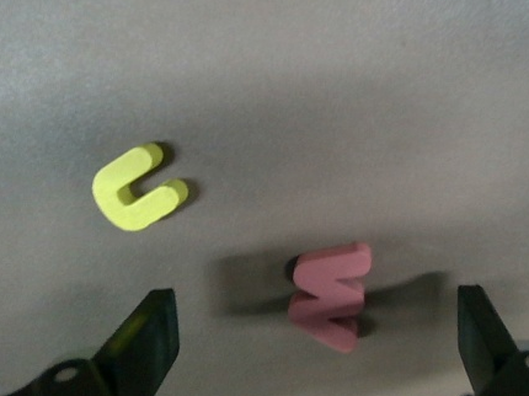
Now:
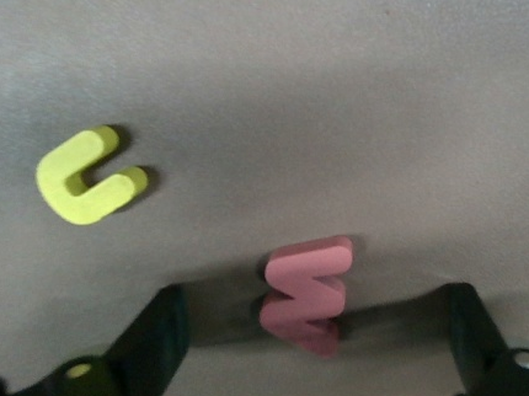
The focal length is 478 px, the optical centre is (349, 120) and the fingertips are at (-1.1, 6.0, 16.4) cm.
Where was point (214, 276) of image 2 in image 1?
[245, 276]
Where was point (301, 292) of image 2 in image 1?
[325, 293]
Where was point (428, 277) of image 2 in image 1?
[434, 261]
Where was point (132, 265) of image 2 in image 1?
[172, 266]
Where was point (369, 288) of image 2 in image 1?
[380, 273]
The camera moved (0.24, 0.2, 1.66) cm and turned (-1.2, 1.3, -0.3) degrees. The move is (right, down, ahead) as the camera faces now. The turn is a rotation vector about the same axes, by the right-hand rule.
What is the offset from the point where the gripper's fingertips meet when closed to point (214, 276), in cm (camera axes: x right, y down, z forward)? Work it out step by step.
Same point in image 1: (245, 276)
Lens distortion: small
Without the rotation = (245, 276) rotated by (1.2, -1.3, 0.3) degrees = (234, 265)
Shift in x = 234 - 214 = 20 px
Pixels from centre = 234 - 349 = -115 px
Depth = (focal length × move right - pixels from centre × move ahead) / shift = (478 × 0.24 - (-115) × 1.66) / 20 = (114.72 - (-190.9)) / 20 = 305.62 / 20 = 15.3 cm
Right of the camera = (x - centre x) × depth / focal length = (214 - 349) × 15.3 / 478 = -4.3 cm
Down from the camera = (y - centre y) × depth / focal length = (276 - 120) × 15.3 / 478 = 5.0 cm
From the fingertips = (right, down, depth) - fingertips = (-4.3, 5.0, 15.3) - (-1.1, 6.0, 16.4) = (-3.2, -1.0, -1.1) cm
Would closing now pinch that exact spot? maybe
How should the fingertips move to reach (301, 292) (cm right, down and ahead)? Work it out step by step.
Same point in image 1: (325, 293)
Lens distortion: small
Without the rotation = (325, 293) rotated by (1.2, -1.3, 0.3) degrees = (313, 282)
Shift in x = 313 - 301 = 12 px
Pixels from centre = 313 - 349 = -36 px
Depth = (focal length × move right - pixels from centre × move ahead) / shift = (478 × 0.24 - (-36) × 1.66) / 12 = (114.72 - (-59.76)) / 12 = 174.48 / 12 = 14.5 cm
Right of the camera = (x - centre x) × depth / focal length = (301 - 349) × 14.5 / 478 = -1.5 cm
Down from the camera = (y - centre y) × depth / focal length = (292 - 120) × 14.5 / 478 = 5.2 cm
From the fingertips = (right, down, depth) - fingertips = (-1.5, 5.2, 14.5) - (-1.1, 6.0, 16.4) = (-0.4, -0.8, -1.9) cm
Would closing now pinch that exact spot? yes
